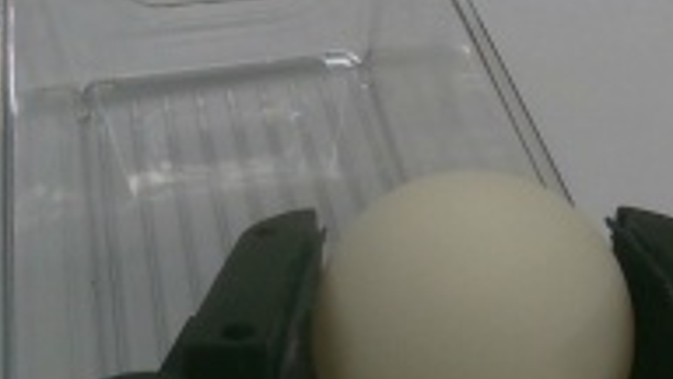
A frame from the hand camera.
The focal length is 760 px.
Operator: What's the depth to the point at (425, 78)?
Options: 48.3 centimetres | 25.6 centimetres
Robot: 25.6 centimetres
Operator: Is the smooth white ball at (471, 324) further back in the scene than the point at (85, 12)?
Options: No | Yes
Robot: No
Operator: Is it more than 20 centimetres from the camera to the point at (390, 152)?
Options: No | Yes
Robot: Yes
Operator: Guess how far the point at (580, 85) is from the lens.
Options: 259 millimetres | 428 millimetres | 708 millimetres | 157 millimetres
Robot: 259 millimetres
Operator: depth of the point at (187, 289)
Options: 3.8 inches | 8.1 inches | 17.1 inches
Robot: 8.1 inches
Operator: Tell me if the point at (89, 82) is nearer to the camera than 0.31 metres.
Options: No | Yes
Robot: Yes
